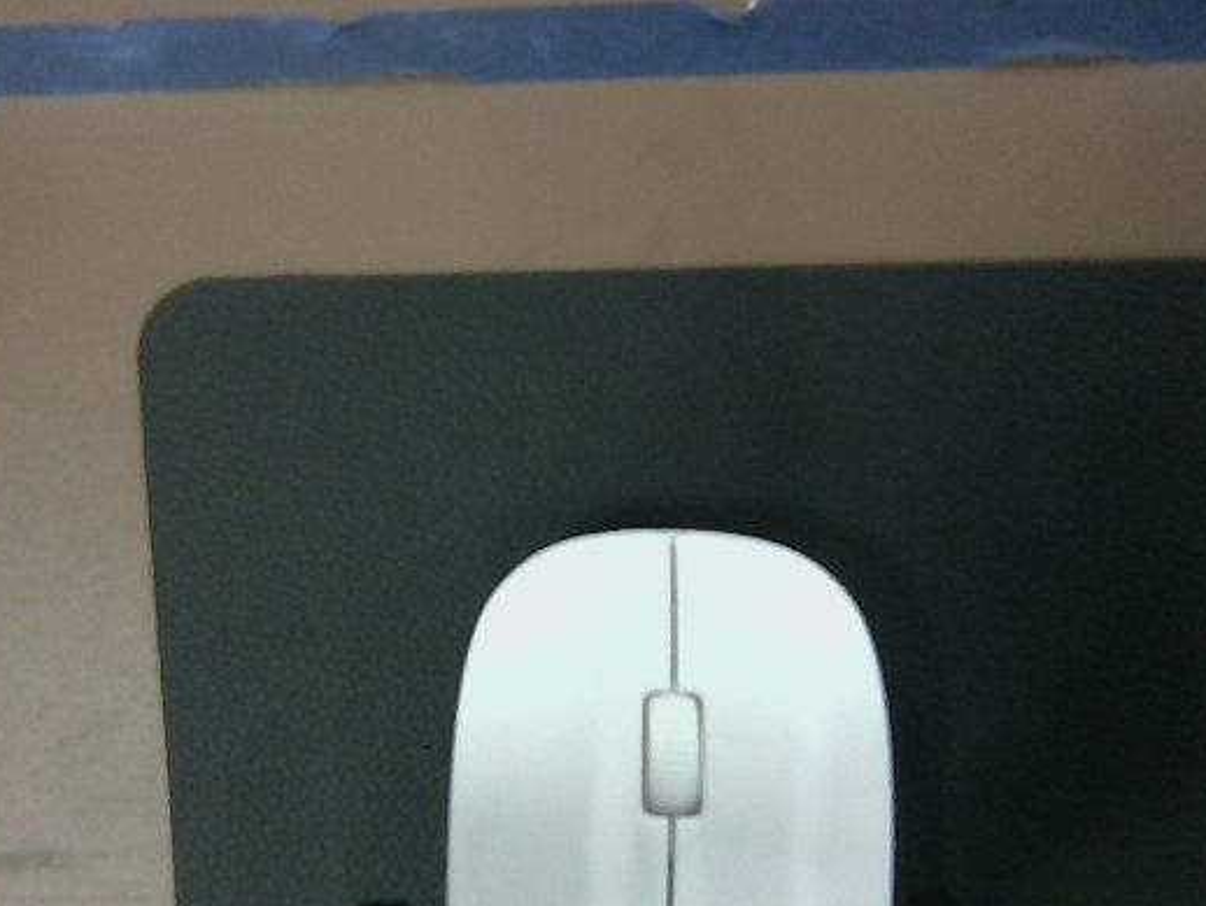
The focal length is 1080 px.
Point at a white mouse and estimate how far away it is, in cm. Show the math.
Position in the image: (671, 837)
Endpoints: (450, 823), (890, 823)
Size in pixels = 890 − 450 = 440 px
Real size ≈ 5.8 cm
Depth = focal length × real size / size in pixels = 1080 × 5.8 / 440 = 14.2 cm
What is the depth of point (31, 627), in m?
0.164
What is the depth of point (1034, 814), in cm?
15.9
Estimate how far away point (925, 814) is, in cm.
16.0
